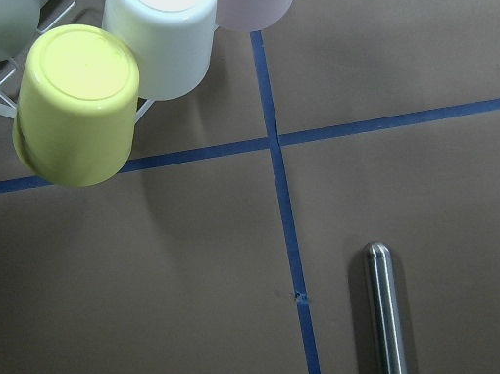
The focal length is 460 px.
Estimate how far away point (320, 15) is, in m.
0.40
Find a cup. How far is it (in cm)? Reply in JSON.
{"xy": [77, 101], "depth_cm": 23.1}
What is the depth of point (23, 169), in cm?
38.2
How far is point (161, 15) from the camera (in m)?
0.24
